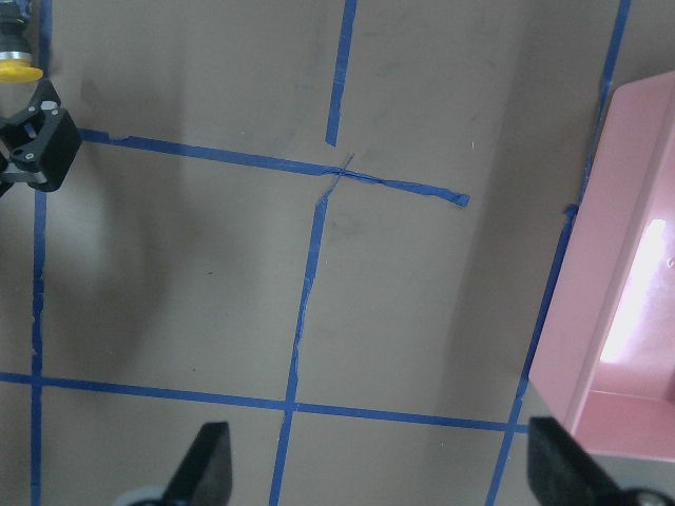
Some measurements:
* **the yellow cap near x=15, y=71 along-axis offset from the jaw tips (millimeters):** 226
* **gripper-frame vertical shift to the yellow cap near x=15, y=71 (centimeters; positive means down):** -17.5
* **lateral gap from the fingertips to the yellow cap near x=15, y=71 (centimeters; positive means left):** 26.1
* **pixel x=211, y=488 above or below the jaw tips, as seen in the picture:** below
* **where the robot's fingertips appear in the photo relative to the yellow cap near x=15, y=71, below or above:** below
